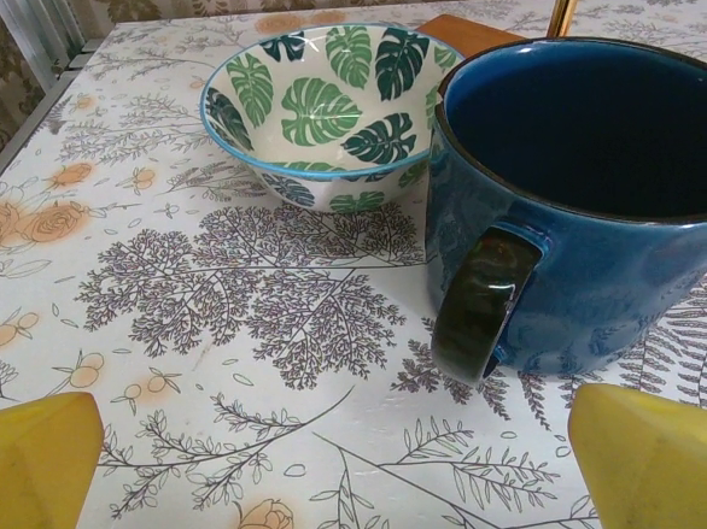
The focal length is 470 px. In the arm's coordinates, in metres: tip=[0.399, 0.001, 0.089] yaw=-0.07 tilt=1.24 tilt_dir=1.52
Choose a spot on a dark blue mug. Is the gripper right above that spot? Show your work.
Dark blue mug: pixel (574, 192)
Where the gripper would land: (350, 515)
Gap right in the image ~ 0.097 m
Gap up in the image ~ 0.106 m
Image right, in the arm's axes = (cos(yaw), sin(yaw)) = (cos(-0.07), sin(-0.07)) = (0.998, -0.070)
Image up, in the arm's axes = (-sin(yaw), cos(yaw)) = (0.070, 0.998)
Move = gap right * image right + gap up * image up = 0.097 * (0.998, -0.070) + 0.106 * (0.070, 0.998) = (0.104, 0.099) m
New position = tip + move = (0.399, 0.001) + (0.104, 0.099) = (0.503, 0.100) m
Distance to move = sqrt(0.104**2 + 0.099**2) = 0.144 m
Lined up (within 0.02 m)? 0.144 >= 0.02, so no
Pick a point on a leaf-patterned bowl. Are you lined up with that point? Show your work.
Leaf-patterned bowl: pixel (321, 107)
Where the gripper would land: (350, 515)
Gap right in the image ~ -0.006 m
Gap up in the image ~ 0.192 m
Image right, in the arm's axes = (cos(yaw), sin(yaw)) = (cos(-0.07), sin(-0.07)) = (0.998, -0.070)
Image up, in the arm's axes = (-sin(yaw), cos(yaw)) = (0.070, 0.998)
Move = gap right * image right + gap up * image up = -0.006 * (0.998, -0.070) + 0.192 * (0.070, 0.998) = (0.007, 0.192) m
New position = tip + move = (0.399, 0.001) + (0.007, 0.192) = (0.406, 0.193) m
Distance to move = sqrt(0.007**2 + 0.192**2) = 0.192 m
Lined up (within 0.02 m)? 0.192 >= 0.02, so no
